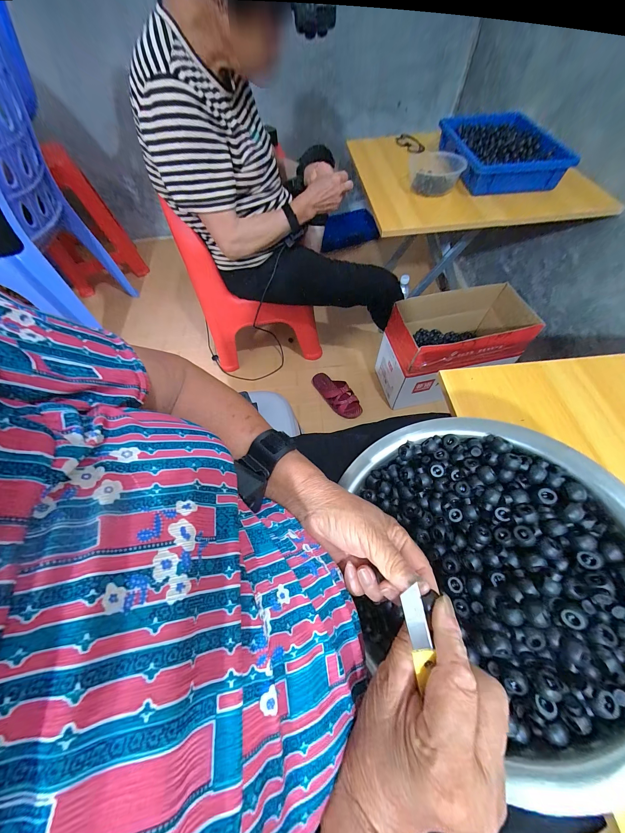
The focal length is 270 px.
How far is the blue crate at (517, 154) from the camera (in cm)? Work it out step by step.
Edge pixels: (440, 150), (559, 141)
Real span ≈ 34.9 cm
Span in the image = √((559 - 440)² + (150 - 141)²) = 119 px
Distance from the camera = focal length · real span / span in the image = 270 · 34.9 / 119 = 79.2 cm
